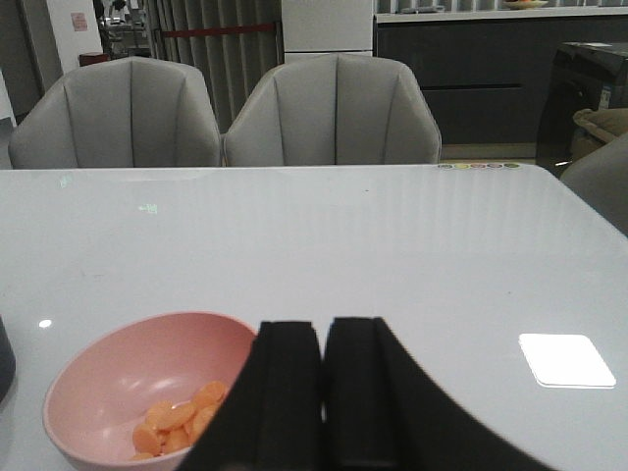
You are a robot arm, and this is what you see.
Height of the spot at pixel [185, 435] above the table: 1.7 cm.
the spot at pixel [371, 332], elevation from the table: 19.9 cm.
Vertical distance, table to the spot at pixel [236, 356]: 3.2 cm.
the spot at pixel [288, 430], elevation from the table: 20.4 cm.
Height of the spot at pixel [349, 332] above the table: 19.8 cm.
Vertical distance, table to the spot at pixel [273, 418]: 20.4 cm.
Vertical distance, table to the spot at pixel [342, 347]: 19.9 cm.
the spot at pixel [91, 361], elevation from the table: 5.0 cm.
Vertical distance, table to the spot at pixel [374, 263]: 0.0 cm.
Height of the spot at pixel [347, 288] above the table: 0.0 cm.
